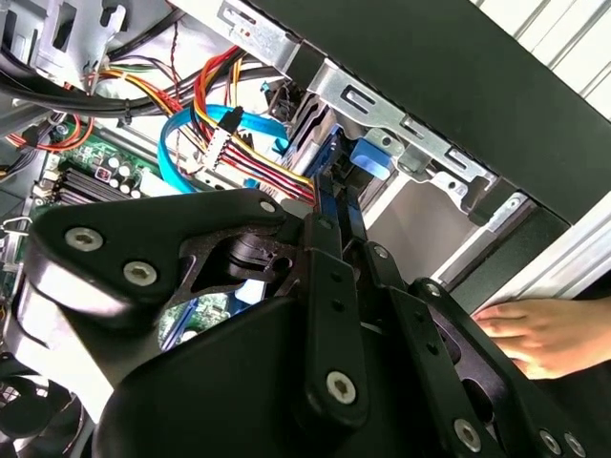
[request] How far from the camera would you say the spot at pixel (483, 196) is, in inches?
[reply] That's 6.0 inches.
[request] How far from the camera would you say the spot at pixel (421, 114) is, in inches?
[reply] That's 5.1 inches.
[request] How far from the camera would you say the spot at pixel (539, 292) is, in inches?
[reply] That's 16.0 inches.
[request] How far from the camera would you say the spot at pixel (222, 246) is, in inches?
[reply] That's 4.3 inches.
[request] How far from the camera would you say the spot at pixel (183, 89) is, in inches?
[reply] That's 9.2 inches.
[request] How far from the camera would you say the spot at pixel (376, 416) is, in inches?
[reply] That's 2.8 inches.
